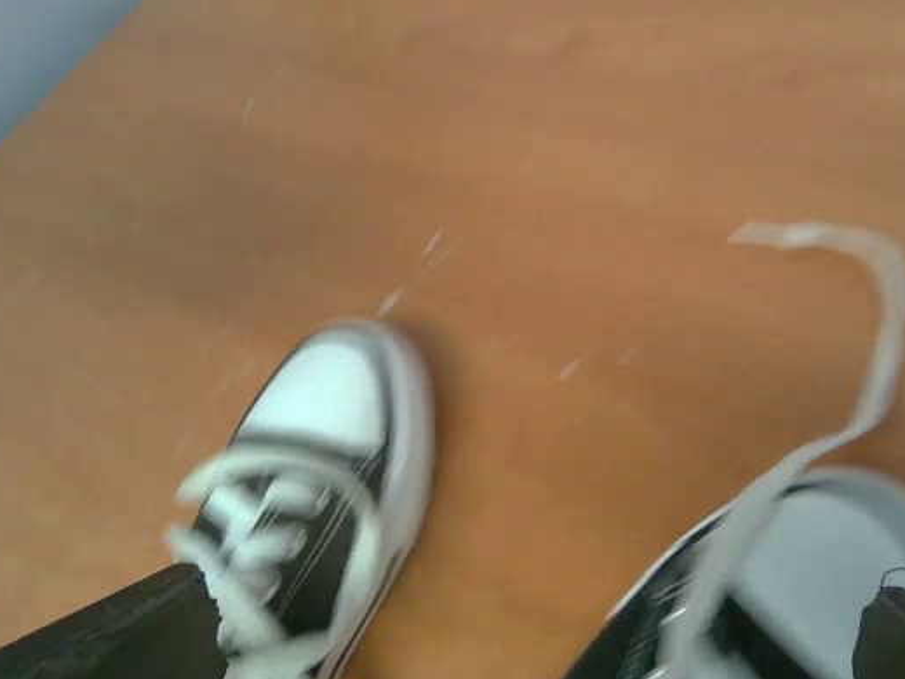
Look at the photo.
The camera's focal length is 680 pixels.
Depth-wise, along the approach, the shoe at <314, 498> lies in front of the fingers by 12 centimeters.
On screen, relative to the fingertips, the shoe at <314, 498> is higher.
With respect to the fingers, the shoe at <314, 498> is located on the left.
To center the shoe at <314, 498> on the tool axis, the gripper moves 8 centimeters left and 7 centimeters down.
